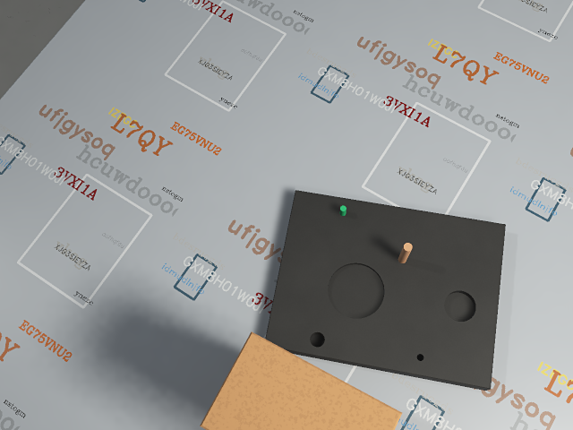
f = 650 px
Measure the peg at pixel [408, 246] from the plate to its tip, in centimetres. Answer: 3.2
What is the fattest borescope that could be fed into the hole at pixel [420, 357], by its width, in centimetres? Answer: 0.5
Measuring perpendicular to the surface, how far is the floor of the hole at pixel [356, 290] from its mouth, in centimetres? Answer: 0.3
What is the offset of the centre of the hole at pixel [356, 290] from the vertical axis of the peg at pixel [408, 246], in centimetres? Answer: 3.9
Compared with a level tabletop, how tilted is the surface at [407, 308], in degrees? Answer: 0
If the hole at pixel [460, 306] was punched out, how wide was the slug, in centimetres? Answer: 2.1
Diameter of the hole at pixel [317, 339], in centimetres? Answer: 1.0
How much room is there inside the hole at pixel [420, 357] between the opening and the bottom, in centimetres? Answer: 0.7
